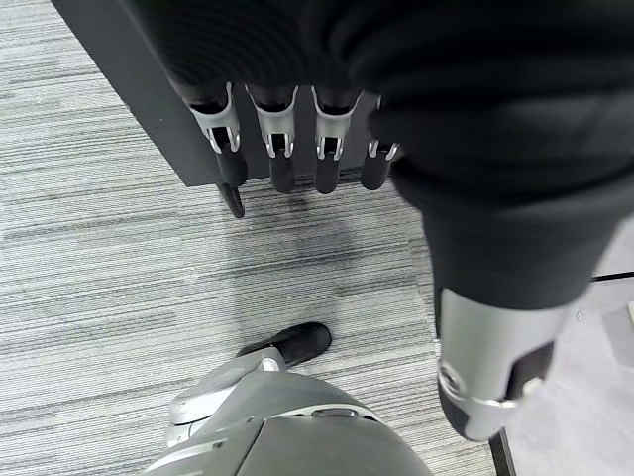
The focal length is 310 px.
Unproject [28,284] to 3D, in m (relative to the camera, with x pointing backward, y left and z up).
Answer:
(-0.590, 0.557, -0.056)

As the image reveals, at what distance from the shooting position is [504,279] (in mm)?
64

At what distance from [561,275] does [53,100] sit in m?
0.91

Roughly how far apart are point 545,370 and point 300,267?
1.925 feet

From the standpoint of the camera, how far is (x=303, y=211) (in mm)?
681

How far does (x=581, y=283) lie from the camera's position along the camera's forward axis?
6.5 cm

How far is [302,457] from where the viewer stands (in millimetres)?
116

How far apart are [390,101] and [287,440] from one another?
0.425 ft

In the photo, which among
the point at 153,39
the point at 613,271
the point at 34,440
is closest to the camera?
the point at 153,39

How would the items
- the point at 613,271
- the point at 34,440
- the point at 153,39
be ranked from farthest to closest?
the point at 34,440 → the point at 613,271 → the point at 153,39

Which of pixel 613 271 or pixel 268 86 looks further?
pixel 613 271

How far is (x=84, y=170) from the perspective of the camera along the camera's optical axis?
638 mm

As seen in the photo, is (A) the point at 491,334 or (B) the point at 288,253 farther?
(B) the point at 288,253

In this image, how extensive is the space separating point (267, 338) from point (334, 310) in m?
0.15

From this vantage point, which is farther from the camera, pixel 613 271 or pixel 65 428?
pixel 65 428

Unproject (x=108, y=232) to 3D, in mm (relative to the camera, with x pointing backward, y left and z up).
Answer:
(-624, 427, 44)

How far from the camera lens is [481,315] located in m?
0.07

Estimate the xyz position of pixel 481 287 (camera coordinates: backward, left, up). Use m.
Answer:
(-0.067, -0.035, -0.007)

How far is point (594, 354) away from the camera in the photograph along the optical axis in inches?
15.72

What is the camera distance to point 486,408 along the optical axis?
0.09 metres

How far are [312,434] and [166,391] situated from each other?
1.892 ft

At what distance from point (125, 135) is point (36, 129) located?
0.17 meters

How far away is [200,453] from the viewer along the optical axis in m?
0.14
